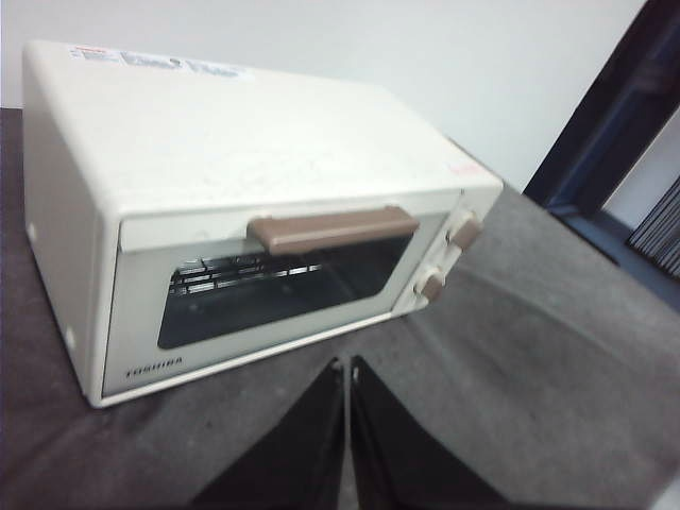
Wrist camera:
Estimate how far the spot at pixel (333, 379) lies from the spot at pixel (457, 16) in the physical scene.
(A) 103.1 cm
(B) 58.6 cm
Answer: (A)
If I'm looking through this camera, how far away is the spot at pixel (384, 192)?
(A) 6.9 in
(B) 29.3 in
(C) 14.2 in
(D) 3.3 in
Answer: (C)
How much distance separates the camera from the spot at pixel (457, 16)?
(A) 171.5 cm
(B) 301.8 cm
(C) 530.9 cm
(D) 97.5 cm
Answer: (D)
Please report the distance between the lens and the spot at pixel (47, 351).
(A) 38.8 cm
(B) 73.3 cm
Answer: (A)
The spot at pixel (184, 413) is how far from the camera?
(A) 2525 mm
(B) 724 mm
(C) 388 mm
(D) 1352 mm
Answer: (C)
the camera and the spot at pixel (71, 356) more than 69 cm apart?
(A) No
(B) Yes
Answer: (A)
